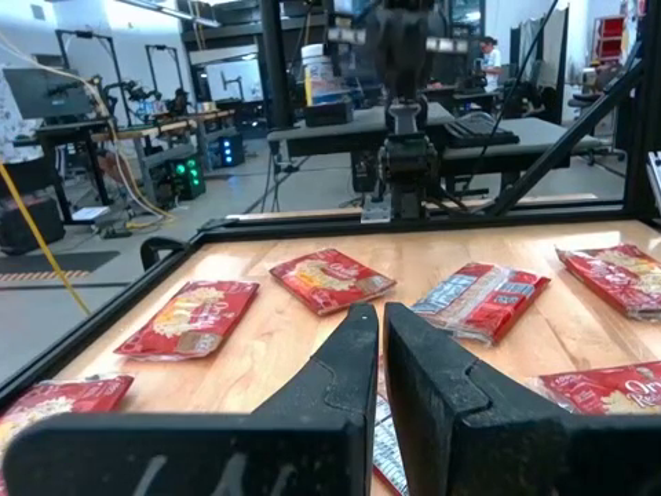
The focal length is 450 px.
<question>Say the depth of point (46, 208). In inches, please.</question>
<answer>Close to 151.2 inches.</answer>
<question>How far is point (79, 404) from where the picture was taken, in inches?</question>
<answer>Around 14.5 inches.</answer>
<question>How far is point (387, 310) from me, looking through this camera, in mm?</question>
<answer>I'd estimate 102 millimeters.</answer>
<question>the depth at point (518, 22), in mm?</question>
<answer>5068 millimeters or so.</answer>
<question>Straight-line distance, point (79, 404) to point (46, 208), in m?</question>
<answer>Straight line: 4.147 meters.</answer>
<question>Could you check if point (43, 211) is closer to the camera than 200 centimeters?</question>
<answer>no</answer>
